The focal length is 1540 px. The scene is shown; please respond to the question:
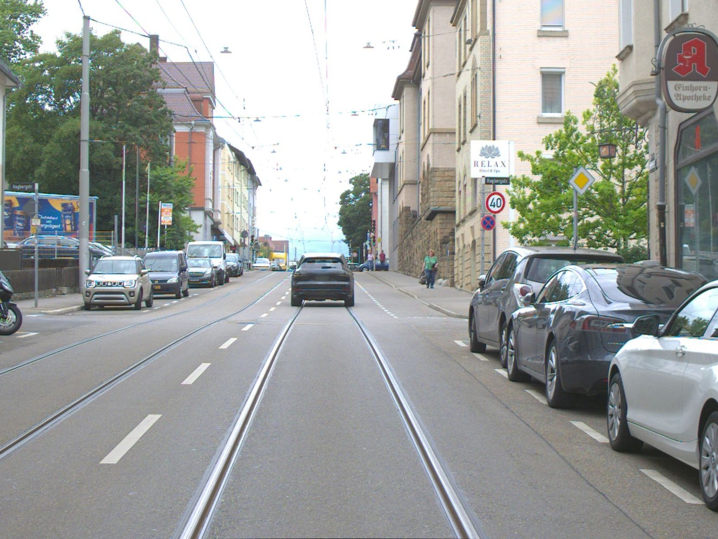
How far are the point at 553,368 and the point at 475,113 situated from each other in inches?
2018

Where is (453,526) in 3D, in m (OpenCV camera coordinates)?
(0.52, 1.41, 8.51)

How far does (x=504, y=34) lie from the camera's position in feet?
188

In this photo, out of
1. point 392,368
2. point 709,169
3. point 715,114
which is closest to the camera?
point 392,368

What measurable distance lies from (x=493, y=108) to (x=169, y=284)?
13.7m

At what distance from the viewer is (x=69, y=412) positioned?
13909mm

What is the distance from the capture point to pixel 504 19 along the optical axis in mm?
57213

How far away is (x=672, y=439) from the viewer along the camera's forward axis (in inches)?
417

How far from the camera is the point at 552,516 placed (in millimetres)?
8851

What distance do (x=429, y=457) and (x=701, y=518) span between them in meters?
2.60

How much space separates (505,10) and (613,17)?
402cm

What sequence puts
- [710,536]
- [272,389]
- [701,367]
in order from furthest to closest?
[272,389] > [701,367] > [710,536]

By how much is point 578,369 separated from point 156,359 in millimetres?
7397

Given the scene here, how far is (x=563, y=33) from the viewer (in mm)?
57165

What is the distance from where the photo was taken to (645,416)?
1138 cm

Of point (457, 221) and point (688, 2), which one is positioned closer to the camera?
point (688, 2)

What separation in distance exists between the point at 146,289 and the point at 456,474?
3441cm

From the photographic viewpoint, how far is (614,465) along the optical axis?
1125cm

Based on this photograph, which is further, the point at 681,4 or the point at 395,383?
the point at 681,4

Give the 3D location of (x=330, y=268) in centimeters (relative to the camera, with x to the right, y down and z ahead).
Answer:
(-89, -2, 4742)

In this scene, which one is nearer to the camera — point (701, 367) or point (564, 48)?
point (701, 367)

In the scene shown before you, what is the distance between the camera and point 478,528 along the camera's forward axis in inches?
331

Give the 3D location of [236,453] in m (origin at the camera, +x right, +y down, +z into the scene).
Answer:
(-0.88, 1.32, 11.12)
